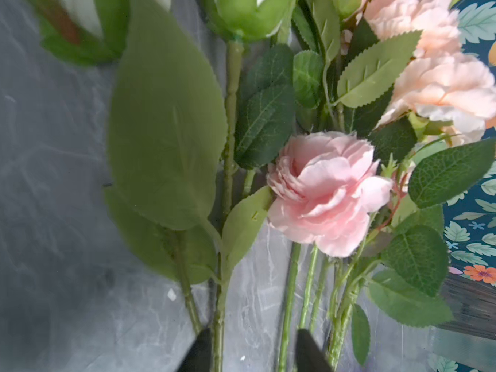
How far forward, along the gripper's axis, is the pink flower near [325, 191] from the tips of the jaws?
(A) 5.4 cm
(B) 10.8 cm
A
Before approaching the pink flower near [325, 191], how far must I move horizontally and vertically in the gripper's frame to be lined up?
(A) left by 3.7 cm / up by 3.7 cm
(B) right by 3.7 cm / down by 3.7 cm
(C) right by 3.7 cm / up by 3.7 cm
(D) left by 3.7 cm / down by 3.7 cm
C
